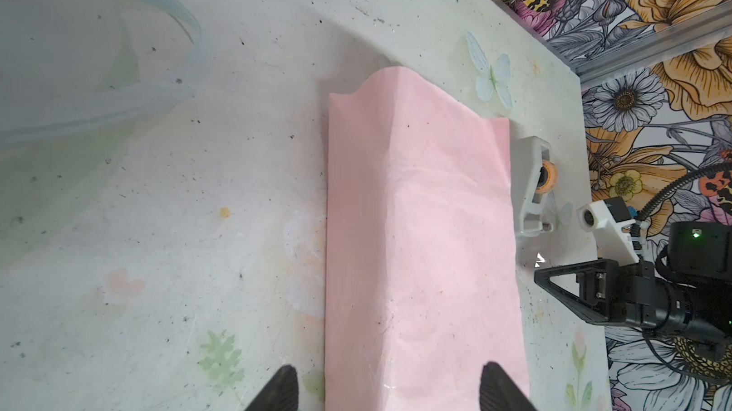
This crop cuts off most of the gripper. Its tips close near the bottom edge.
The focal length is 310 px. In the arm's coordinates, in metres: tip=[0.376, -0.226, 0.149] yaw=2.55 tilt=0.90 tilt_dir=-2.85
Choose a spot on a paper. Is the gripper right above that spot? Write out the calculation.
Paper: at (419, 253)
Spot straight below the gripper: (256, 327)
Gap right in the image ~ 0.070 m
Gap up in the image ~ 0.042 m
Image right, in the arm's axes = (cos(yaw), sin(yaw)) = (cos(2.55), sin(2.55)) = (-0.830, 0.558)
Image up, in the arm's axes = (-sin(yaw), cos(yaw)) = (-0.558, -0.830)
Move = gap right * image right + gap up * image up = 0.070 * (-0.830, 0.558) + 0.042 * (-0.558, -0.830) = (-0.082, 0.004) m
Target = tip + move = (0.376, -0.226) + (-0.082, 0.004) = (0.294, -0.222) m
Length of the move = sqrt((-0.082)**2 + 0.004**2) = 0.082 m
Lined up (within 0.02 m)? 0.082 >= 0.02, so no
